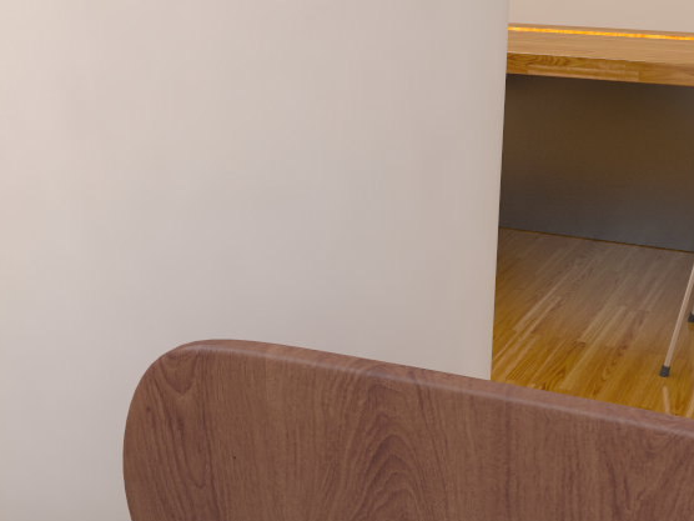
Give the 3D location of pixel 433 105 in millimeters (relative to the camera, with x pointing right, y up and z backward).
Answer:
(54, 96, -683)

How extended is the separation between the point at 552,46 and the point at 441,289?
1940 mm

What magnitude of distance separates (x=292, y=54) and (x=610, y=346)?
191cm

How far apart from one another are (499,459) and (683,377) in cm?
190

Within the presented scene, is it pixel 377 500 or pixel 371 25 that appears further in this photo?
pixel 371 25

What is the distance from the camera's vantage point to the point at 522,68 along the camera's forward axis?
2.44 metres

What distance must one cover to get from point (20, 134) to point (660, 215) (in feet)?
8.86

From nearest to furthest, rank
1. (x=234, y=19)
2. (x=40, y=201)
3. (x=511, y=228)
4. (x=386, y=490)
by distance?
(x=386, y=490)
(x=234, y=19)
(x=40, y=201)
(x=511, y=228)

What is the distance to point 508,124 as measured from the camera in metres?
3.25

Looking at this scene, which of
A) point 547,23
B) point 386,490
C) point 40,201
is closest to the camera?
point 386,490

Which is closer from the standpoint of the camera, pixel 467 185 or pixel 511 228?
pixel 467 185

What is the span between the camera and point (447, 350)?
0.75 meters

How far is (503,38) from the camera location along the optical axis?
0.76m

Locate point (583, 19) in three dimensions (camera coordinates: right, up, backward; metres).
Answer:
(1.05, 1.07, -4.85)

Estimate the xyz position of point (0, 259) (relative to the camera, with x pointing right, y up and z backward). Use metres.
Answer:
(-0.21, 0.00, -0.68)

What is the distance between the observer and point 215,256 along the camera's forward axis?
2.12 ft

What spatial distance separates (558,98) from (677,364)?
1.09 m

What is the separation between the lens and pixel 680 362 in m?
2.32

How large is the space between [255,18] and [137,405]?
0.23 m

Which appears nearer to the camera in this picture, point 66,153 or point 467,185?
point 66,153

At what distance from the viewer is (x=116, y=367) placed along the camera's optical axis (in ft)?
2.20

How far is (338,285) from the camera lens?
675 millimetres

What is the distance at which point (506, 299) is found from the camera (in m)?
2.70
